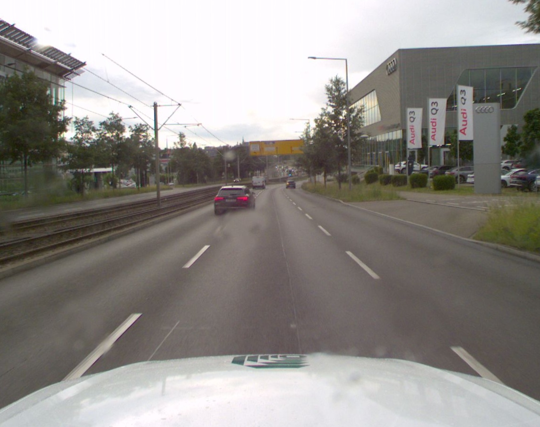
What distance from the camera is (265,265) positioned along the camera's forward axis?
860cm

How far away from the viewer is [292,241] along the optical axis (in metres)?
11.6

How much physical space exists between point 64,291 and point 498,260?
24.6 feet

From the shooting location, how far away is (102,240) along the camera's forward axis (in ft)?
40.3

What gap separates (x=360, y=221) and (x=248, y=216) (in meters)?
5.70

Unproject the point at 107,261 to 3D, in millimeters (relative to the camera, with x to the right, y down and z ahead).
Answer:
(-3250, 926, 9189)

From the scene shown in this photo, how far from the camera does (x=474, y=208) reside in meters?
19.0

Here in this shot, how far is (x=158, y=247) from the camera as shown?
1112 centimetres

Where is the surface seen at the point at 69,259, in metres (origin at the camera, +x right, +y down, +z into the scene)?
(-4.13, 0.92, 9.45)

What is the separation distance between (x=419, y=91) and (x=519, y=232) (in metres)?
67.1

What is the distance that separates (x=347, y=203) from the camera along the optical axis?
97.8 ft

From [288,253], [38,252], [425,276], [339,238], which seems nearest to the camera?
[425,276]

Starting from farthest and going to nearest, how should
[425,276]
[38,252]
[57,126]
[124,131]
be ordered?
[124,131] > [57,126] > [38,252] > [425,276]

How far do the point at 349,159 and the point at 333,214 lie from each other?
18193 millimetres

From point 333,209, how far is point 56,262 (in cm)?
1699

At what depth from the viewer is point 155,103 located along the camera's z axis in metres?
32.7

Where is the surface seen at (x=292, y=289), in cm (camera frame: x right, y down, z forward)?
(31, 104, 656)

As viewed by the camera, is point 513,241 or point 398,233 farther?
point 398,233

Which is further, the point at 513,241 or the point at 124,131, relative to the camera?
the point at 124,131

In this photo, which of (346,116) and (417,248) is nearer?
(417,248)

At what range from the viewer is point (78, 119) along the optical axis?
52.2 m

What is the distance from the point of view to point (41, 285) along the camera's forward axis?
7059 mm

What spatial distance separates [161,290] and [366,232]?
317 inches
